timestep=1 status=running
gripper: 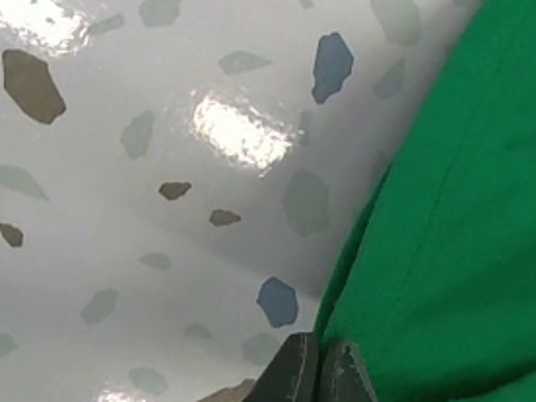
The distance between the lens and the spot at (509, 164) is 23.9 cm.
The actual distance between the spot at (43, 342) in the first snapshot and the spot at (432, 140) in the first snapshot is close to 12.8 cm.
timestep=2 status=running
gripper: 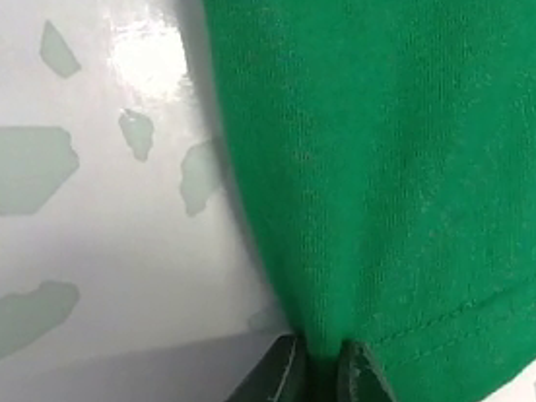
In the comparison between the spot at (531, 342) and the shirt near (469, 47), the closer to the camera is the shirt near (469, 47).
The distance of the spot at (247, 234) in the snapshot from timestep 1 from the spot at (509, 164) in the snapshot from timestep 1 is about 8.8 cm.
